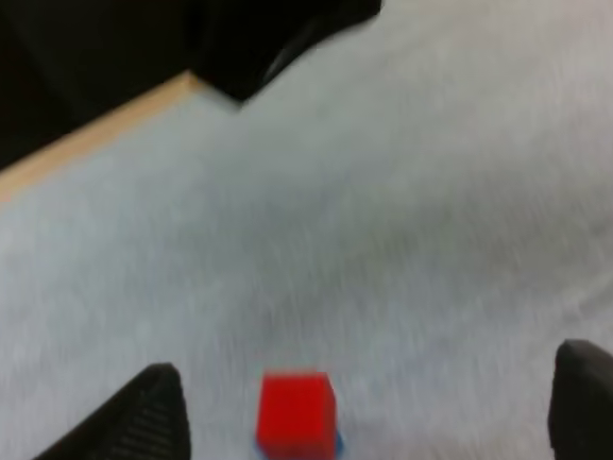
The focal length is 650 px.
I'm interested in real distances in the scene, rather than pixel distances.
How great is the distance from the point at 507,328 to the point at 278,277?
14.9 cm

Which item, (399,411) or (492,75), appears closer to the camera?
(399,411)

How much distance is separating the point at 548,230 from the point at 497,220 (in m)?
0.03

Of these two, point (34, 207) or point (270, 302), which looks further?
point (34, 207)

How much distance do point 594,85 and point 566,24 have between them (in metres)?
0.11

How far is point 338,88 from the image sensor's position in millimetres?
595

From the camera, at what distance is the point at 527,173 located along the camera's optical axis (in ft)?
1.50

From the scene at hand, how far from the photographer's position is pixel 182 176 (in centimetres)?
53.9

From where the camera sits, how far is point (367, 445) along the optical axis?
337mm

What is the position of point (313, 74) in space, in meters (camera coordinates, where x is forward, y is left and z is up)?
(0.625, -0.007, 0.148)

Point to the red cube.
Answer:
[295,416]

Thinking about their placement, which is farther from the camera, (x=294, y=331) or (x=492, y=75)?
(x=492, y=75)

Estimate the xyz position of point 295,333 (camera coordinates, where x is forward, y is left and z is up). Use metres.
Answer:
(0.396, 0.007, -0.063)

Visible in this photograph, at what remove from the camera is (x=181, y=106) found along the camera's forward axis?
63.7 centimetres

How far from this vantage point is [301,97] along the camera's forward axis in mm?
591

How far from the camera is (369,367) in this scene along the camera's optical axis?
0.37 meters

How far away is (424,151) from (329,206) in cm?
9.0

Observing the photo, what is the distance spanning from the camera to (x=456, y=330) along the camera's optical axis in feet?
1.23
